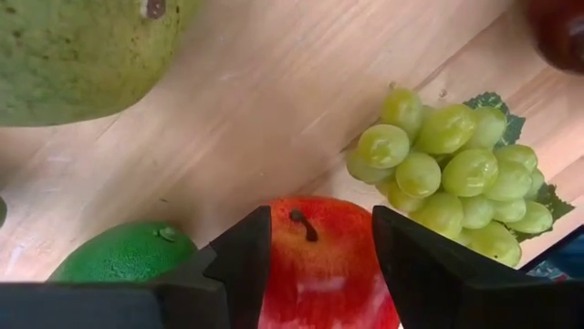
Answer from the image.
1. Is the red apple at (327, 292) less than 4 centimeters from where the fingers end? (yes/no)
yes
